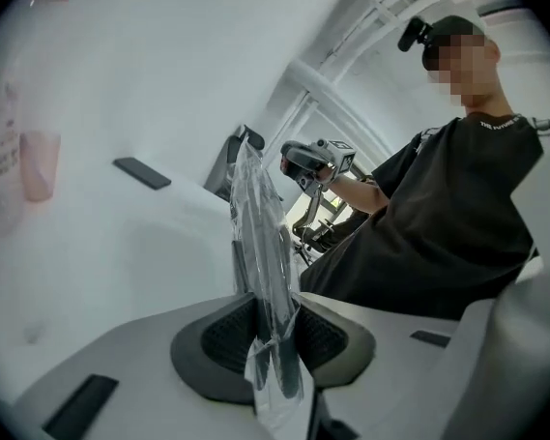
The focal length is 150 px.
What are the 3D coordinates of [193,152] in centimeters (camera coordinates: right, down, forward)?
(-47.1, -39.8, 74.1)

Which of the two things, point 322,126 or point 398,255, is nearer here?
point 398,255

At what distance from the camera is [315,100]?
1653mm

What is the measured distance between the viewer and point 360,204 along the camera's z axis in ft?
1.178

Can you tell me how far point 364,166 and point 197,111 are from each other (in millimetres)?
2711

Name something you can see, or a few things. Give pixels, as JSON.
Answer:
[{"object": "bag", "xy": [262, 256]}]

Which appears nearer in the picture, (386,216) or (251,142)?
(386,216)

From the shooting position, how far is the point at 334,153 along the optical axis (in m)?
0.314

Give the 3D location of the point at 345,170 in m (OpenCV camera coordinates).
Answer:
(0.182, -0.128, 0.348)

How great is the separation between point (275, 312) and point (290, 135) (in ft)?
7.001

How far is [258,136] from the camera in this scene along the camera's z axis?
4.807 feet

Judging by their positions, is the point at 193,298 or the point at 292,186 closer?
the point at 193,298

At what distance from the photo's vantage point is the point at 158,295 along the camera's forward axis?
146 mm

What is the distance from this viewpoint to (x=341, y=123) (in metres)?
1.857

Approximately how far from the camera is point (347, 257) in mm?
223

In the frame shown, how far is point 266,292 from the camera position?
10.1 centimetres

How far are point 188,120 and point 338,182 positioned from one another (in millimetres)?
634

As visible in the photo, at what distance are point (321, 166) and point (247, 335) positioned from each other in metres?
0.341
